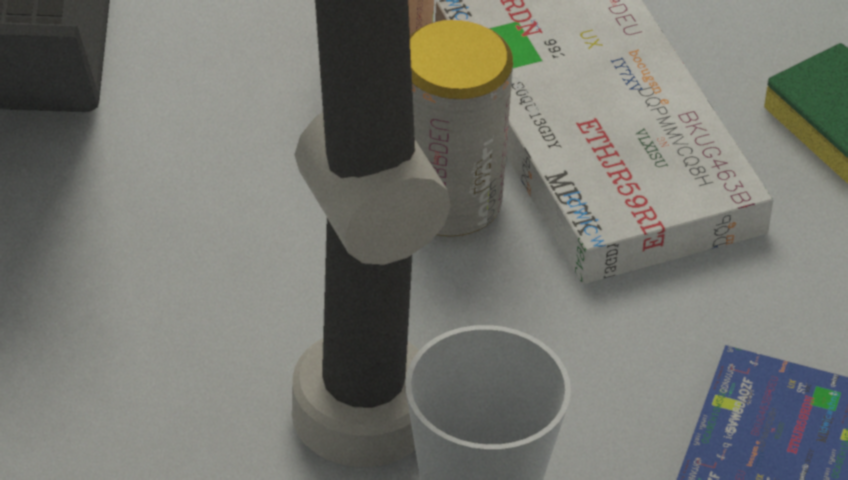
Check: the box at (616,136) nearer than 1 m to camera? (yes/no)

No

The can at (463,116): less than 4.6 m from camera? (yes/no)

Yes

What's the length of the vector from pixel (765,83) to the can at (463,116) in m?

0.26 m

